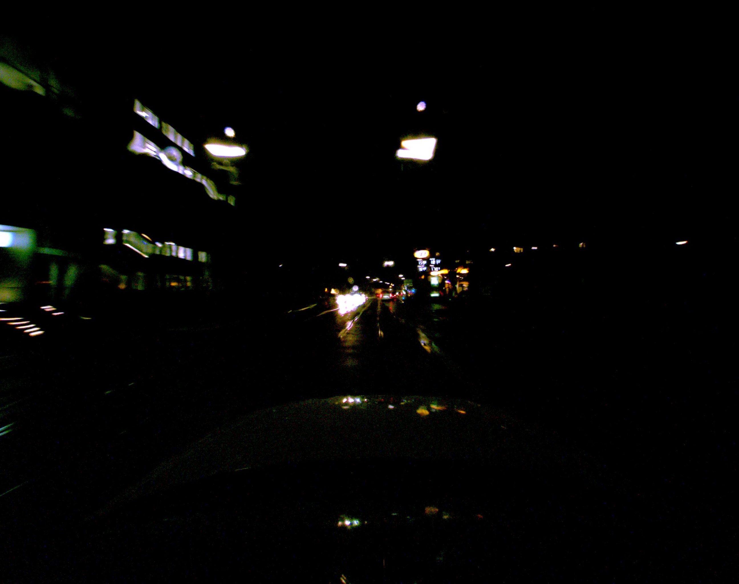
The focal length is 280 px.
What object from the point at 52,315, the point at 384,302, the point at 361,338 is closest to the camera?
the point at 361,338

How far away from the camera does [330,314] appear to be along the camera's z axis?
20.4 m

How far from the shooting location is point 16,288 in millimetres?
15049

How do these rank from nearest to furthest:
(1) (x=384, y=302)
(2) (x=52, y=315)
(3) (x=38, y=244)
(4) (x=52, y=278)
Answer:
(2) (x=52, y=315)
(3) (x=38, y=244)
(4) (x=52, y=278)
(1) (x=384, y=302)

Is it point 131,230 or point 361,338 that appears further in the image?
point 131,230

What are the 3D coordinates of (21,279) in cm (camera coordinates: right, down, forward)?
(-1934, -58, 1513)

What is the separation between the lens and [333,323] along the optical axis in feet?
46.7

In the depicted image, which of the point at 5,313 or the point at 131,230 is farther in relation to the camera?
the point at 131,230

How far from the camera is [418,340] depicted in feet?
29.4

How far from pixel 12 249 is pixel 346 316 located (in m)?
18.7

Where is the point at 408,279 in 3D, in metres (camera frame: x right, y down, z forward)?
(7.58, -2.34, 60.85)

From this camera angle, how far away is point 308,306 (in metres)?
36.2

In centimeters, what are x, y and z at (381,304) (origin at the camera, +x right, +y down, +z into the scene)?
(116, 250, 4992)

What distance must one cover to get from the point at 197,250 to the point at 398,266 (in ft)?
126

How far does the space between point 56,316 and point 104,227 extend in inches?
457

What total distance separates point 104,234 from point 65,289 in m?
4.79

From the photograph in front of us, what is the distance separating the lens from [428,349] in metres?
7.55

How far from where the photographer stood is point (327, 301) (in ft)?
223

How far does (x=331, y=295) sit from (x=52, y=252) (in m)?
51.7

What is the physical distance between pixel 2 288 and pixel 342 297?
124 ft

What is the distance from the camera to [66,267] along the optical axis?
1961 cm

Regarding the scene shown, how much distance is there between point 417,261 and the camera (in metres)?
44.1

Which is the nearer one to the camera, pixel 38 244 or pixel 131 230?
pixel 38 244
